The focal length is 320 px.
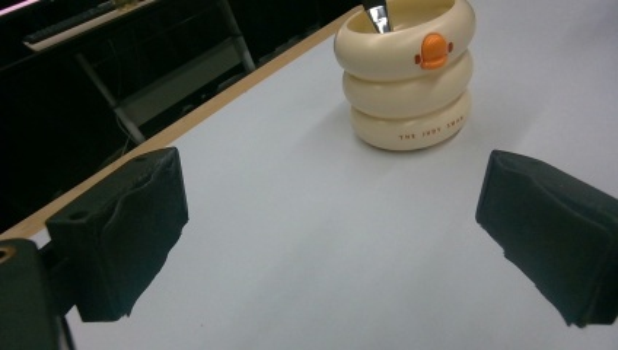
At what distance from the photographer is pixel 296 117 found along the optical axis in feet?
1.204

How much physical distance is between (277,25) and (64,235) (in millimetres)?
2670

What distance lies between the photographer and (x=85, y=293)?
6.4cm

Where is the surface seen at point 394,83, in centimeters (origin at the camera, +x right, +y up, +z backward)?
(6.1, 6.6, -22.7)

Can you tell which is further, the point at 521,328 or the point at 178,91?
the point at 178,91

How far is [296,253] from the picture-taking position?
222mm

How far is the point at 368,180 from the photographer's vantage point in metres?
0.256

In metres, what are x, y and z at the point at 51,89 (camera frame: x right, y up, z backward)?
(-1.096, 0.365, -1.336)

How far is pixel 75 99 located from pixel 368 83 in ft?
5.327

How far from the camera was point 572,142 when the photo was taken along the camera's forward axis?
228mm

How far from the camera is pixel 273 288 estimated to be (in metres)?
0.206

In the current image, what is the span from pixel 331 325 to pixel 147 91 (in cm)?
176.2

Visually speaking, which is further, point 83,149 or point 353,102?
point 83,149

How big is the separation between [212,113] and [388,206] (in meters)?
0.342

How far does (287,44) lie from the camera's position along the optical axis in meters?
2.573

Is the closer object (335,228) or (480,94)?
(335,228)

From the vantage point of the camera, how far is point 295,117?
368 millimetres
